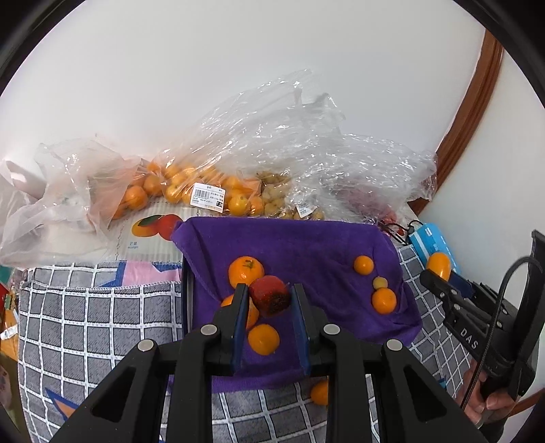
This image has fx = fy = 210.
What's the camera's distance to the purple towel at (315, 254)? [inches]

12.5 in

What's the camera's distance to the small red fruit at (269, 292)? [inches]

4.5 in

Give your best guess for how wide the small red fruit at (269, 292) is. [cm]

2.1 cm

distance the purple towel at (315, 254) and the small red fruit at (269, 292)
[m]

0.215 m

